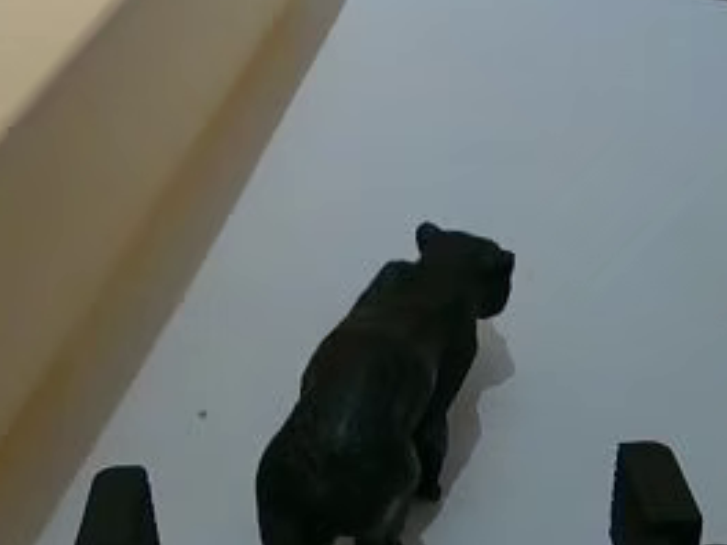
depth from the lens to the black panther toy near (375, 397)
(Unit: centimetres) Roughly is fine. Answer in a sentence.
In this image, the depth of the black panther toy near (375, 397) is roughly 18 cm.

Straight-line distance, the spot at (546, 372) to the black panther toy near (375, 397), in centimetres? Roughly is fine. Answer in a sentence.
A string stretched from the spot at (546, 372) to the black panther toy near (375, 397) would measure 8 cm.

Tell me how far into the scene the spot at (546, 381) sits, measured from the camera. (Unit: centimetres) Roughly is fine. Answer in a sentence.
Relative to the camera, the spot at (546, 381) sits at a depth of 24 cm.

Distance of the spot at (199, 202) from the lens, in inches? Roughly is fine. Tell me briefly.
The depth of the spot at (199, 202) is 11 in.

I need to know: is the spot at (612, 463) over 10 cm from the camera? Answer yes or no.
Yes

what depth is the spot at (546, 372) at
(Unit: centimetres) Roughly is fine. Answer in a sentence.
Looking through the camera, the spot at (546, 372) is about 25 cm away.

